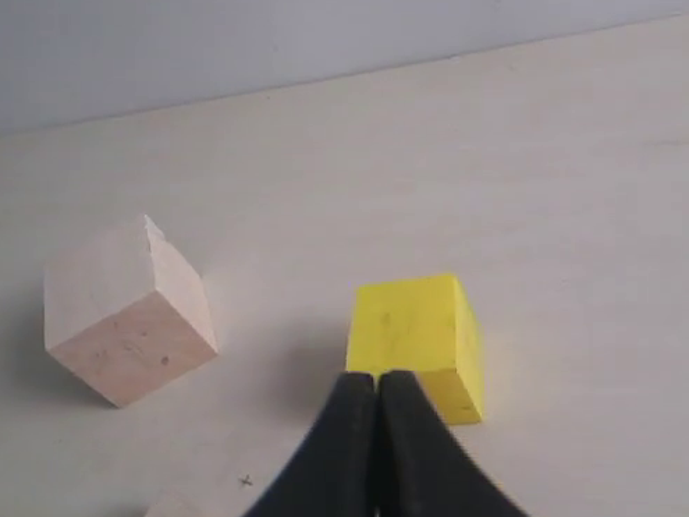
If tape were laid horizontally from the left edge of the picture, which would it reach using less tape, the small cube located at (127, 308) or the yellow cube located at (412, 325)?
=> the small cube
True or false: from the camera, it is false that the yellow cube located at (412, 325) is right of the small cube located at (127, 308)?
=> false
